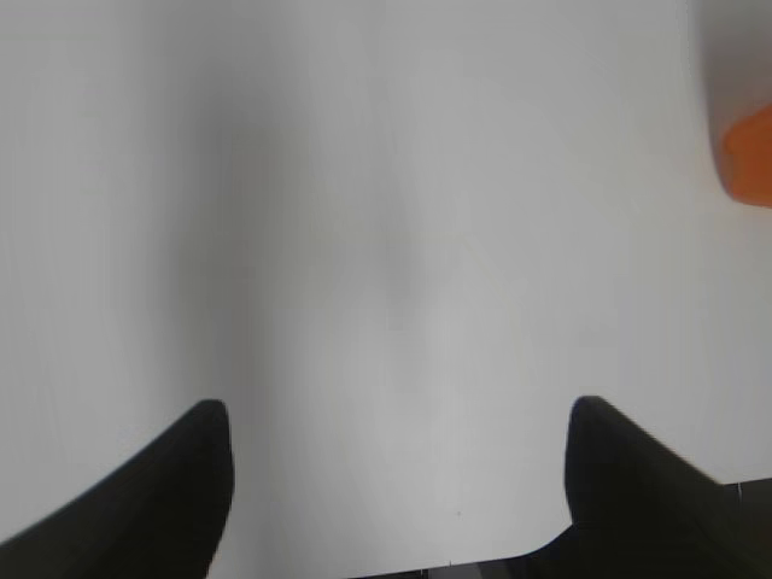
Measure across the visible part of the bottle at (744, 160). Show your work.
True size: about 4.5 cm
Endpoints: (744, 117), (744, 203)
Apparent size = 203 - 117 = 86 px
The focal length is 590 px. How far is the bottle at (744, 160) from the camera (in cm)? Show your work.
Distance from the camera = focal length * true size / apparent size = 590 * 4.5 / 86 = 30.9 cm
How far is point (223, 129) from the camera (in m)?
0.312
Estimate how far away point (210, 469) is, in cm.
10.7
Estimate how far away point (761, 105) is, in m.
0.325
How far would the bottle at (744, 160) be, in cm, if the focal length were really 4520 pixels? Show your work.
Distance from the camera = focal length * true size / apparent size = 4520 * 4.5 / 86 = 236.5 cm
